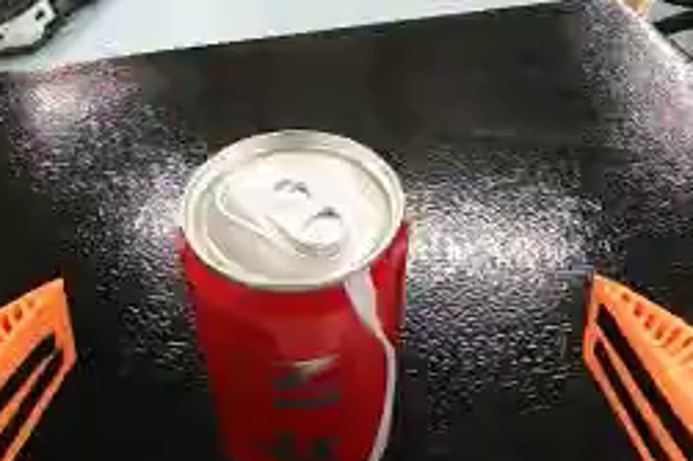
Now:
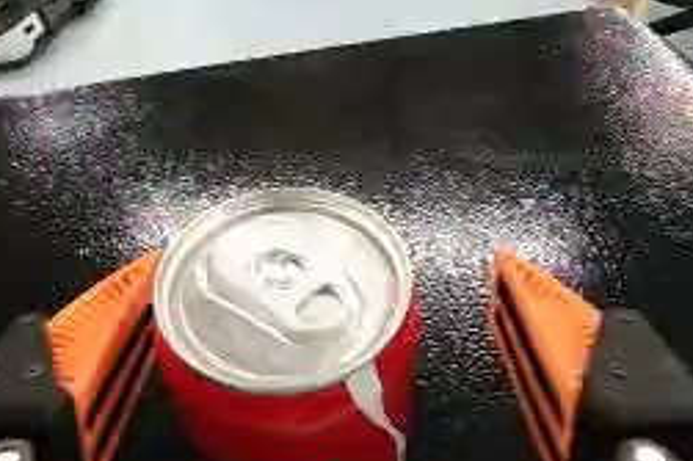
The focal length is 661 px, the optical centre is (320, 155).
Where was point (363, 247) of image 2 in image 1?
[362, 181]
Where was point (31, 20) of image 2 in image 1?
[41, 6]
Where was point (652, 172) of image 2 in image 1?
[637, 148]
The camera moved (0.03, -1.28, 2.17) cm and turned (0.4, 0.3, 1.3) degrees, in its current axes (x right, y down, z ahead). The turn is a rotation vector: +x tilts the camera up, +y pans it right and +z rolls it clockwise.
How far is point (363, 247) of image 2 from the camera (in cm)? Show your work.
In image 1: (362, 181)
Lens distortion: small
Corrected for the turn = (362, 181) rotated by (-0.4, -0.3, -1.3) degrees = (359, 185)
Parallax in y = 185 − 247 = -62 px
Pixels from centre = 185 − 155 = 30 px
Depth = (focal length × move down − pixels from centre × move ahead) / parallax = (661 × (-1.28) − 30 × 2.17) / (-62) = (-846.08 − 65.1) / (-62) = -911.18 / (-62) = 14.7 cm
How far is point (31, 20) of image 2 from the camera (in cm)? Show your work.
In image 1: (41, 6)
Lens distortion: small
Corrected for the turn = (41, 6) rotated by (-0.4, -0.3, -1.3) degrees = (34, 17)
Parallax in x = 34 − 31 = 3 px, too small to triangulate
Depth ≈ 193.6 cm
